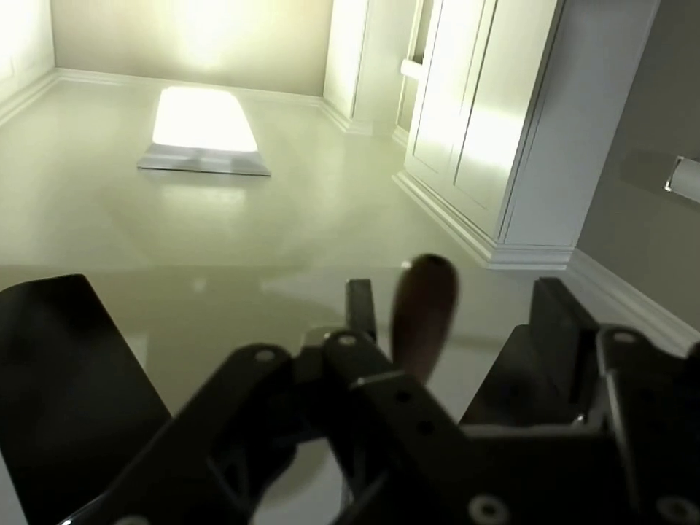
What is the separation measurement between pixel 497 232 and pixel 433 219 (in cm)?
43.2

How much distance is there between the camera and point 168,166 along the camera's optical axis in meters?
2.274

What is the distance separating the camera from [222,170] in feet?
7.749

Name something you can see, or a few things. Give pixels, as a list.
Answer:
- wood-coloured fob (426, 314)

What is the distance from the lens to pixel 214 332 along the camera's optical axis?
1.226 m

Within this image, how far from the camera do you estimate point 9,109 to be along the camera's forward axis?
2.684m

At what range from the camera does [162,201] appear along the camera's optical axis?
6.306 ft

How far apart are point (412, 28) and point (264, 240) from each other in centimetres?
234.2

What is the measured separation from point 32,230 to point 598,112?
174.4 centimetres

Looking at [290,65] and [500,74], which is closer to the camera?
[500,74]

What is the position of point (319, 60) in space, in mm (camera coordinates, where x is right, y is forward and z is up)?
(-236, 4106, 1550)

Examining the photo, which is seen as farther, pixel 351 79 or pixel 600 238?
pixel 351 79

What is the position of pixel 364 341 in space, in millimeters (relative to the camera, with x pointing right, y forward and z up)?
(3, 125, -19)

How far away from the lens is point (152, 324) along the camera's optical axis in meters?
1.210

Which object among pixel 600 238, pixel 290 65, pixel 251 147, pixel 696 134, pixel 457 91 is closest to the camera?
pixel 696 134

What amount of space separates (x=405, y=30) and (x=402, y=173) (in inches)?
53.32

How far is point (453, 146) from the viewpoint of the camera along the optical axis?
2132 millimetres

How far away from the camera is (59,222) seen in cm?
162.3
